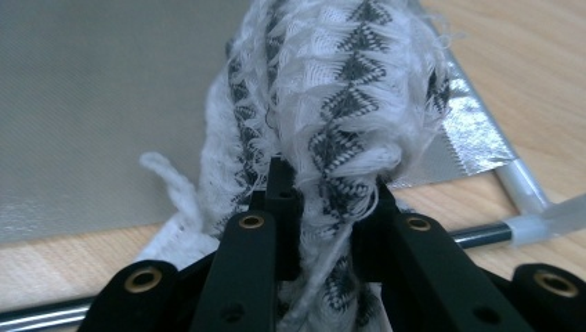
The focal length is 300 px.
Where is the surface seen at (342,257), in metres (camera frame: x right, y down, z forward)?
(0.013, 0.024, 0.079)

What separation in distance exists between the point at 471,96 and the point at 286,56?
131 mm

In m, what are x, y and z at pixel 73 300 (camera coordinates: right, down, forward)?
(-0.068, 0.042, 0.092)

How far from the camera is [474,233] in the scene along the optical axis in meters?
0.119

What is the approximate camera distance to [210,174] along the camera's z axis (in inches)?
3.80

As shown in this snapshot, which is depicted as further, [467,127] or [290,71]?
[467,127]

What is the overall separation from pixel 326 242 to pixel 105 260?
0.247 feet

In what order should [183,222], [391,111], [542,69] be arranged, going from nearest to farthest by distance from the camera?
[391,111], [183,222], [542,69]

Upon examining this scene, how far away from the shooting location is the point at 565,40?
20.1 centimetres

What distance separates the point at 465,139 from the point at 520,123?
3.8 cm

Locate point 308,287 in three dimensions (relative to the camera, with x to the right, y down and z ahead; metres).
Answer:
(0.004, 0.032, 0.079)

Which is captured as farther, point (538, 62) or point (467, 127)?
point (538, 62)

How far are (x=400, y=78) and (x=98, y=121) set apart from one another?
0.386 feet

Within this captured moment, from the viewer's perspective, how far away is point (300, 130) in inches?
2.83

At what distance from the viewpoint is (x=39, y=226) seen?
101mm

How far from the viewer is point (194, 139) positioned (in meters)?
0.122

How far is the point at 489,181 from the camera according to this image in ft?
0.447

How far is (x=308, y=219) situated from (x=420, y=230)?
0.027 metres

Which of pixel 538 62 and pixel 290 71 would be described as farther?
pixel 538 62

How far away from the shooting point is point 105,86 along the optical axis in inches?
5.19

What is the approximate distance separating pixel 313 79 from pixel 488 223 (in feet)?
0.344

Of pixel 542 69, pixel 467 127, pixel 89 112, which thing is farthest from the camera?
pixel 542 69

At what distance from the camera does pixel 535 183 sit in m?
0.138
